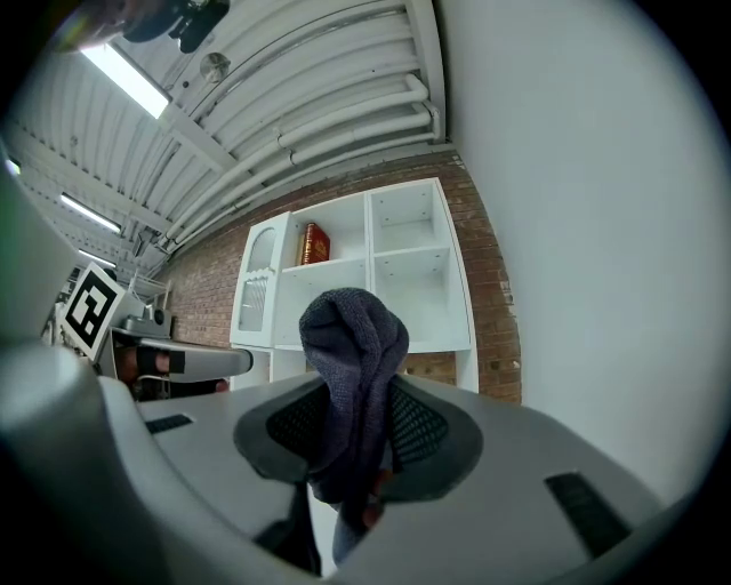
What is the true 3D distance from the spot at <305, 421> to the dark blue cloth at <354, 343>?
Around 5.0 cm, point to point.
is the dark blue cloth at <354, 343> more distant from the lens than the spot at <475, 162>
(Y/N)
N.
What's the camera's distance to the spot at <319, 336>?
The depth is 9.1 cm.
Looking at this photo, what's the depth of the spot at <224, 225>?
I'd estimate 165.2 cm.
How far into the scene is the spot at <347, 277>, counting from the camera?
Looks like 77.4 cm.
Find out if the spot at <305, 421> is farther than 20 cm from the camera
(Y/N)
N.
